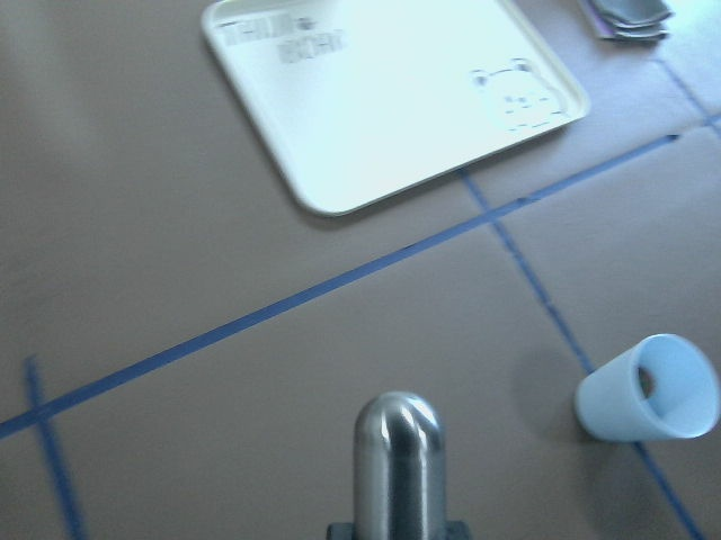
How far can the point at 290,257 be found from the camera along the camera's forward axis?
1.452ft

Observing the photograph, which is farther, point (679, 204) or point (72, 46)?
point (679, 204)

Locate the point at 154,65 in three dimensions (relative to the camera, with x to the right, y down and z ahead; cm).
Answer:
(-19.4, -19.5, 49.2)

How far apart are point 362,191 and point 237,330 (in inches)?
6.89

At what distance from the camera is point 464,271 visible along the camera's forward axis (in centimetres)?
48.4

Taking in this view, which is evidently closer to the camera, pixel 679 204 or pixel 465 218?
pixel 465 218

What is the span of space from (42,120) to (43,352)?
0.204 m

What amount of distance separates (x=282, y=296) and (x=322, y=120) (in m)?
0.193

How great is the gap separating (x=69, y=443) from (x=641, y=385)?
1.451 ft

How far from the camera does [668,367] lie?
0.424 m

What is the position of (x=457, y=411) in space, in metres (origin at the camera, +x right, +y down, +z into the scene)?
(0.078, 0.111, 0.422)

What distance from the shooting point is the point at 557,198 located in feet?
1.823

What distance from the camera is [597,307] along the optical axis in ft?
1.660

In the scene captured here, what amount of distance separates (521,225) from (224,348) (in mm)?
312

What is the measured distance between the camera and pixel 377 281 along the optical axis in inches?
17.90

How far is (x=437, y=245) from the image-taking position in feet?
1.602

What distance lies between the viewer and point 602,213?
0.564 m

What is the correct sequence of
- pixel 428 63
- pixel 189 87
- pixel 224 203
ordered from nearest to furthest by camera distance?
pixel 224 203 < pixel 189 87 < pixel 428 63

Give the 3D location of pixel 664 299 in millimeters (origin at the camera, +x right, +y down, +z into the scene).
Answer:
(309, 27, 534)

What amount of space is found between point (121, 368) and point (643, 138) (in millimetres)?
625

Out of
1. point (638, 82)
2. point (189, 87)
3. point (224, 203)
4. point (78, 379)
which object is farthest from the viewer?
point (638, 82)

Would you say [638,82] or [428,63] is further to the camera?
[638,82]

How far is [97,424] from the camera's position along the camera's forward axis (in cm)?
34.9
